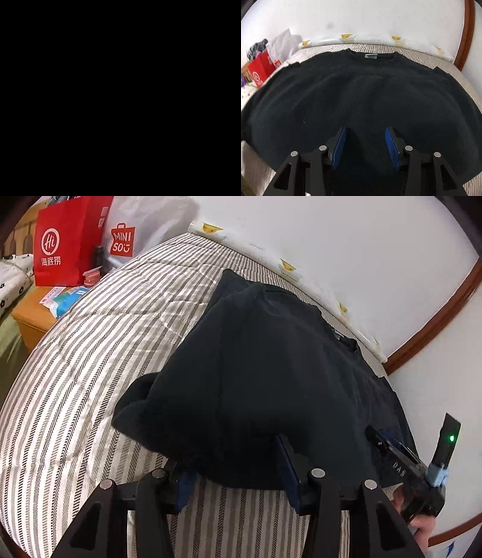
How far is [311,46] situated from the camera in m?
0.444

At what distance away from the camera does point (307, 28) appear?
42.1cm

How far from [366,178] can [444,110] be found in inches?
5.82

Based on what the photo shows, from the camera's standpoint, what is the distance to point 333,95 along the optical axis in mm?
155

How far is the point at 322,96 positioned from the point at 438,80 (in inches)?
9.33

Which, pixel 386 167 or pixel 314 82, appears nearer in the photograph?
pixel 386 167

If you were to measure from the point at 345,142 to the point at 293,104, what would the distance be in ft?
0.358

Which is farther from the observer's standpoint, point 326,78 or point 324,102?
point 326,78

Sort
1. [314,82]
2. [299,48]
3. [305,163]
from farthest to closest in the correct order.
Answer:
[299,48] → [314,82] → [305,163]

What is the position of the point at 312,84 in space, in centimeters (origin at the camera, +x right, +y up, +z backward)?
(-9.4, 2.6, -17.8)

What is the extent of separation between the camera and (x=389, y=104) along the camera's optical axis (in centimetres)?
13.9

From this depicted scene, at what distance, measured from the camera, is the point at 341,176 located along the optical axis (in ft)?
0.250

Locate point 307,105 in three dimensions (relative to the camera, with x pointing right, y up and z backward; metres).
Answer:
(-0.084, -0.011, -0.140)

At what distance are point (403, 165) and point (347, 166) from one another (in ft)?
0.185

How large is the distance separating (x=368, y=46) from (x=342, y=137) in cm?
38.9

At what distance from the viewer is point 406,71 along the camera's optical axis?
20.4 cm

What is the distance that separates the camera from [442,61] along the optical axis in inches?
13.58

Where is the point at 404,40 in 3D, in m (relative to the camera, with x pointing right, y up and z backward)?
(0.192, 0.268, -0.385)

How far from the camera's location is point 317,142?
10.3 cm

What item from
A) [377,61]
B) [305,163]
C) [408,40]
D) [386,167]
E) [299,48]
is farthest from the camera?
[299,48]

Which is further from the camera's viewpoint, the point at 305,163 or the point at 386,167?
the point at 386,167

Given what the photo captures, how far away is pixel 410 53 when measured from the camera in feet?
1.158

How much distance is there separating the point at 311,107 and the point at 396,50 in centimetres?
37.7
